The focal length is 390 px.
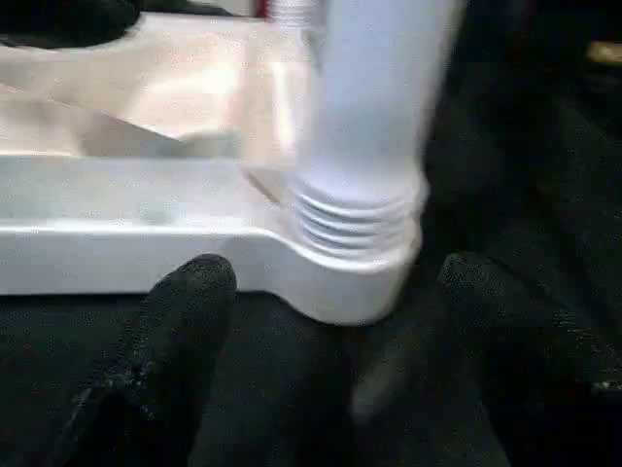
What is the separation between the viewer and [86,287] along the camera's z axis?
19.1cm

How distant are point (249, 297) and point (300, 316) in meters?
0.029

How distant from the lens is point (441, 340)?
0.617ft

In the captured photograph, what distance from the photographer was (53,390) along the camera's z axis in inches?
6.16

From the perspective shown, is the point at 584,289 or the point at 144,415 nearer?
the point at 144,415

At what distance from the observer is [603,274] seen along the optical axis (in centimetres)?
23.2

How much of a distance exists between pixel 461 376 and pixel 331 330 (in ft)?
0.205

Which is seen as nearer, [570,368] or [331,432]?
[570,368]

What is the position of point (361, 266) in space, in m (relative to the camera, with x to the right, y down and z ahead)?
(0.022, 0.012, 0.168)

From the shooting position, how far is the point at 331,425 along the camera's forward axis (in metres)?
0.152

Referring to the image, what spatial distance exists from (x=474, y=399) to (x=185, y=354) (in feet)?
0.472

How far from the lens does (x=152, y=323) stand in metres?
0.066

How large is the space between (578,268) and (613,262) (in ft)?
0.097

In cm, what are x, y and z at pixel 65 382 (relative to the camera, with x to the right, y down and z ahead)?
(-10.3, 6.1, 15.9)

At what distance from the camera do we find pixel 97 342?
0.573 feet

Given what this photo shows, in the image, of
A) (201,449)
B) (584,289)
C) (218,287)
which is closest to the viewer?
(218,287)

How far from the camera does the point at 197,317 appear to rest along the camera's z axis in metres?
0.071

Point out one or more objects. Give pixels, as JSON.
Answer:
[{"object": "corner socket", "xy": [356, 278]}]
